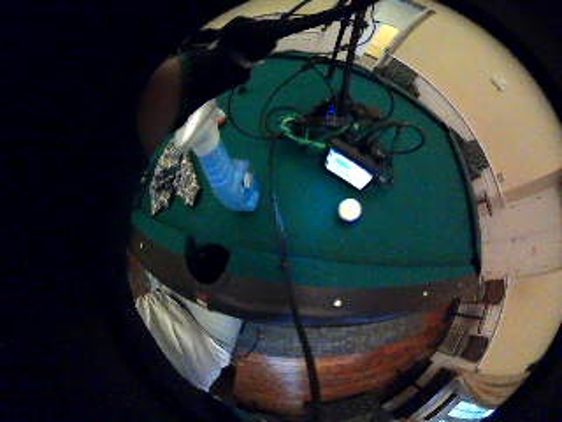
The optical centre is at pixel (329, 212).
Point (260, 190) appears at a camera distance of 30 centimeters.
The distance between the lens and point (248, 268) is 22 centimeters.
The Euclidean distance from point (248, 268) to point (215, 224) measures 13 centimeters.
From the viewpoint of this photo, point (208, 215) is 25 centimeters away.
